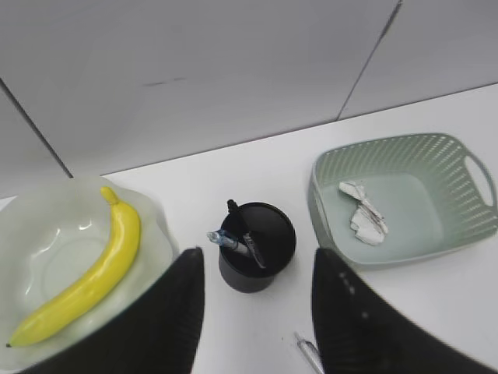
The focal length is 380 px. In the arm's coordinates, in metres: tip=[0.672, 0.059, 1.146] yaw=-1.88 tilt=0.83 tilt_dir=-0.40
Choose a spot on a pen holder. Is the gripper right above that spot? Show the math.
Pen holder: at (272, 230)
Going straight down, the gripper lands at: (219, 338)
Gap right in the picture ≈ 0.052 m
Gap up in the picture ≈ 0.107 m
Picture right, in the arm's axes = (cos(yaw), sin(yaw)) = (cos(-1.88), sin(-1.88)) = (-0.304, -0.953)
Picture up, in the arm's axes = (-sin(yaw), cos(yaw)) = (0.953, -0.304)
Move = gap right × picture right + gap up × picture up = 0.052 × (-0.304, -0.953) + 0.107 × (0.953, -0.304) = (0.086, -0.082) m
New position = tip + move = (0.672, 0.059) + (0.086, -0.082) = (0.758, -0.023) m
Distance to move = √(0.086² + (-0.082)²) = 0.119 m
Lined up (within 0.02 m)? 0.119 ≥ 0.02, so no
